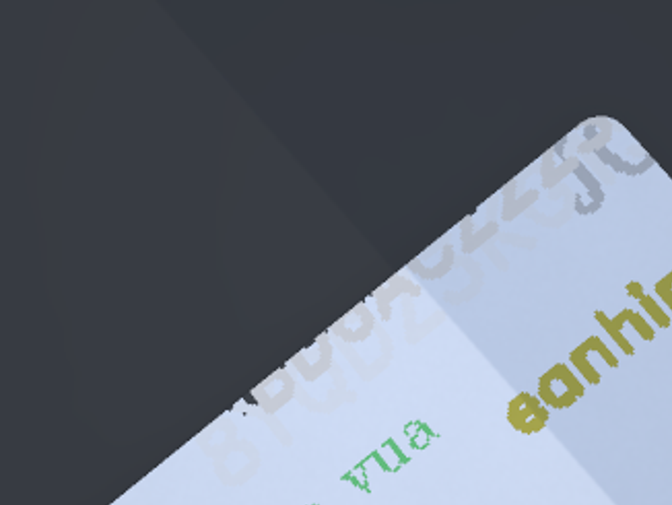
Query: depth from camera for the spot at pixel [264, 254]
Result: Around 111 millimeters.
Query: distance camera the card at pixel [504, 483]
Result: About 105 millimeters.
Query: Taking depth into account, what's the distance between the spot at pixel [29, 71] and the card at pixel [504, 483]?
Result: 71 millimeters
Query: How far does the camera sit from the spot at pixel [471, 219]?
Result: About 108 millimeters.
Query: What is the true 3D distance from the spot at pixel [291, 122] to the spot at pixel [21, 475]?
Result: Somewhere around 50 millimeters.
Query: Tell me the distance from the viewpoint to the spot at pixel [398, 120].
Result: Approximately 111 millimeters.
